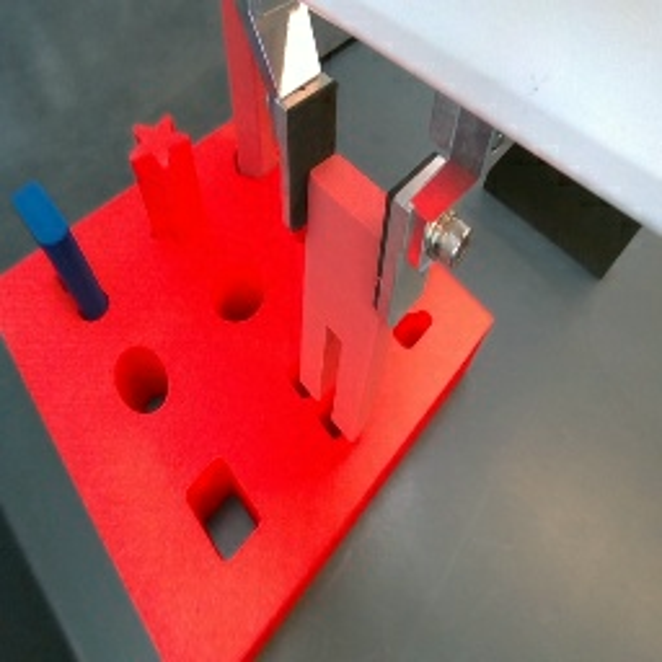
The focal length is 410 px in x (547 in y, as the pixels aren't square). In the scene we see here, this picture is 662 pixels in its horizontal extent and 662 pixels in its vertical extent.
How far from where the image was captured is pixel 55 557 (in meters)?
0.235

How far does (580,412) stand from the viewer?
29.2cm

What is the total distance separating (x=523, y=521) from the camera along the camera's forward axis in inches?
10.16

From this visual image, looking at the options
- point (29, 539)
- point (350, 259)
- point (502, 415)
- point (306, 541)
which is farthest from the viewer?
point (502, 415)

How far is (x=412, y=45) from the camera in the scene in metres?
0.078

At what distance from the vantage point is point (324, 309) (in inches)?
6.87

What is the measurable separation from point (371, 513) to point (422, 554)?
36mm

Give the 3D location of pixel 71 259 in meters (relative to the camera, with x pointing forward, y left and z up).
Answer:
(0.215, 0.135, 0.030)

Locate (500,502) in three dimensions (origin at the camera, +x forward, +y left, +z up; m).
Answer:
(0.262, -0.116, -0.083)

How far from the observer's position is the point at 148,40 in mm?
345

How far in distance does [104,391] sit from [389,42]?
210 millimetres

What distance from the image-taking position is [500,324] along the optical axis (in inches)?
12.61

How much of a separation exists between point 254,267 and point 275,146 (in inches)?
2.99

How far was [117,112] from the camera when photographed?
336 millimetres

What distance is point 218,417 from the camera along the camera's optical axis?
22.4cm

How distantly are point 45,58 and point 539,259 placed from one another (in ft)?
1.366

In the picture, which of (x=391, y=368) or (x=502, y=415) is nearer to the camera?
(x=391, y=368)

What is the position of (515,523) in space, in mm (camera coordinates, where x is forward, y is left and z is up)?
(257, -123, -91)

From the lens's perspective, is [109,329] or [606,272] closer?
[109,329]

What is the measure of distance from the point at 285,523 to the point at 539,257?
0.284 meters

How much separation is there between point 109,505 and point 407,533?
170 mm

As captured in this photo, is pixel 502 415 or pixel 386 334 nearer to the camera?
pixel 386 334

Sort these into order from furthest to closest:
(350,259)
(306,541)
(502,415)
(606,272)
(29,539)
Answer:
(606,272), (502,415), (29,539), (306,541), (350,259)
